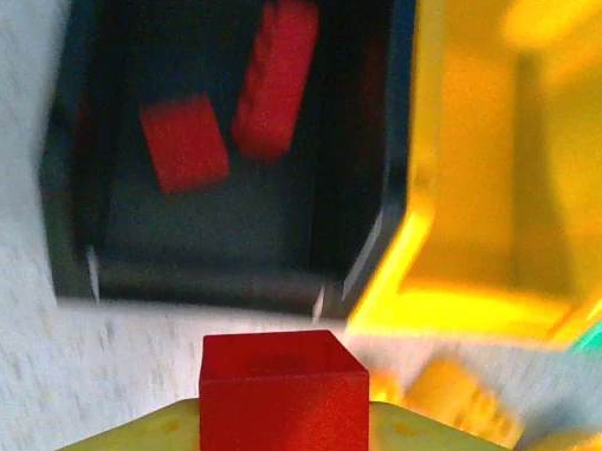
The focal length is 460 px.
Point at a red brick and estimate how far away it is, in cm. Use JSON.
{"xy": [282, 432], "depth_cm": 7.6}
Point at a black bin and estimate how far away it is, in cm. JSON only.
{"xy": [72, 202], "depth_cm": 14.8}
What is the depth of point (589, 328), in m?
0.219
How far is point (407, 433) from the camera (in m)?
0.076
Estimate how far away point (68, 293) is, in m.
0.174
